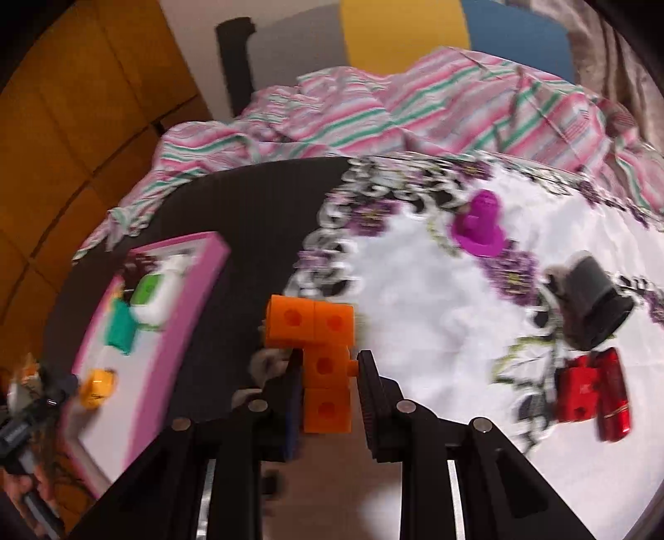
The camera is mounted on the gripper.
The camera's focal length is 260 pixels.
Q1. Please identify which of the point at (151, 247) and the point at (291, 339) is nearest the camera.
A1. point at (291, 339)

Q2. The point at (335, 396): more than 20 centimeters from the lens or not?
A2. No.

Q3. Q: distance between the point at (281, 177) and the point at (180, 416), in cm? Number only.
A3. 32.1

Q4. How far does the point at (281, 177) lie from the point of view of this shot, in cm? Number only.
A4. 33.6

